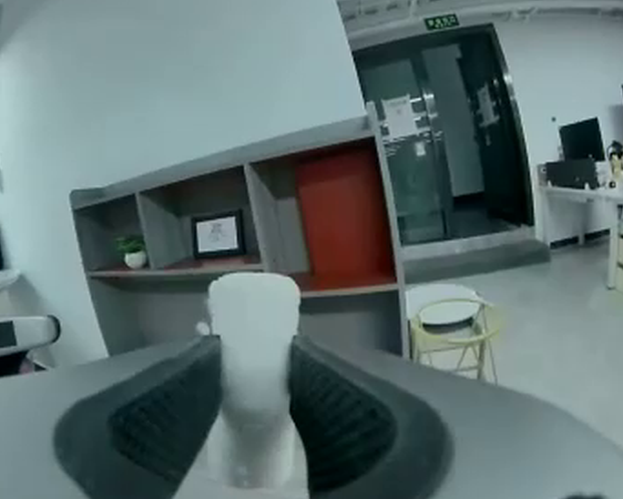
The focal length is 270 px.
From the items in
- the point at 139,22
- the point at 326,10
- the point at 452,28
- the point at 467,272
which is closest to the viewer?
the point at 326,10

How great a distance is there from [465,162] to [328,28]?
3.339 meters

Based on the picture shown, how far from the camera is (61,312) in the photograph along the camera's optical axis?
1.013 meters

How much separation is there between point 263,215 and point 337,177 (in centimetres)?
18.1

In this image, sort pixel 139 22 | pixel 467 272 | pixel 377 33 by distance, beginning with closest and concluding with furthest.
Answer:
pixel 139 22 → pixel 377 33 → pixel 467 272

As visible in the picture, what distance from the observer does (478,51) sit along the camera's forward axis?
2757 mm

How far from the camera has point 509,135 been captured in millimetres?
2916

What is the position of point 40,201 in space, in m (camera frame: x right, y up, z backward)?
(-1.226, 0.178, -0.878)

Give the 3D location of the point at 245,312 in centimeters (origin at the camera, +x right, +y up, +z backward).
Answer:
(-2.7, -2.7, -11.2)

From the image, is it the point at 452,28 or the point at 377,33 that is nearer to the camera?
the point at 452,28

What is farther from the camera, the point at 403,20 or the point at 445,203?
the point at 445,203

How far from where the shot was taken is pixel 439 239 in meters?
3.360

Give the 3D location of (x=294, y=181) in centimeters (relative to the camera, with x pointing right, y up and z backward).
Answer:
(-3.9, 16.1, -63.7)

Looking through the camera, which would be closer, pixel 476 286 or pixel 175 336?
pixel 175 336

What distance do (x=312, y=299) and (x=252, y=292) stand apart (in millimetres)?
610

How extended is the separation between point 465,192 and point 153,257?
3.662 metres

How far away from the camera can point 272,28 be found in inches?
21.74

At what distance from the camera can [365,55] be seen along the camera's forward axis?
2.902 m

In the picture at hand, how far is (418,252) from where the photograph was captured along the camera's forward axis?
10.930 feet

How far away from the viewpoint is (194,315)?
31.92 inches

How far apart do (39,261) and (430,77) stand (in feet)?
13.652

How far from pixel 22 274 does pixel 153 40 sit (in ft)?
4.890

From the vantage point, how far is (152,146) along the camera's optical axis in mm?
690
